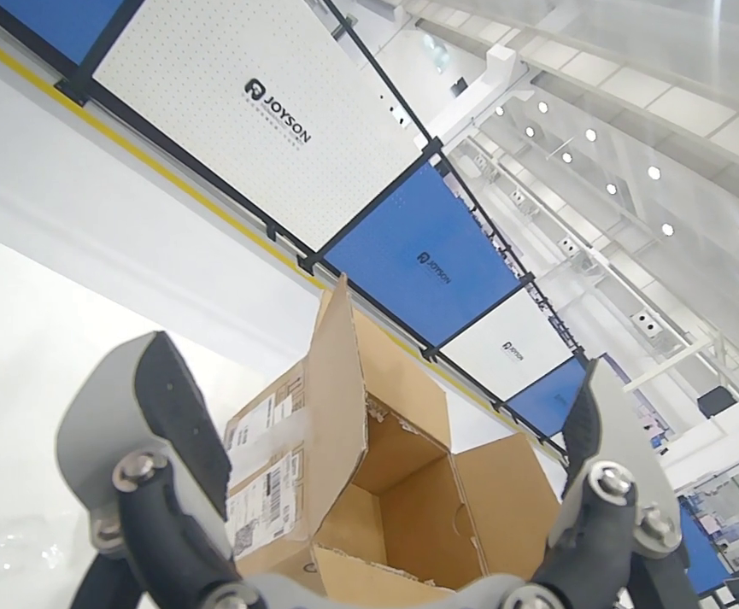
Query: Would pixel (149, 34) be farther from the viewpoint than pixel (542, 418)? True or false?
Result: False
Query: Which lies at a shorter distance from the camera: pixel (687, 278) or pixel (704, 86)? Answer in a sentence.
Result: Pretty sure it's pixel (704, 86).
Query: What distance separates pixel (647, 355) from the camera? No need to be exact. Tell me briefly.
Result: 6.9 m or so.
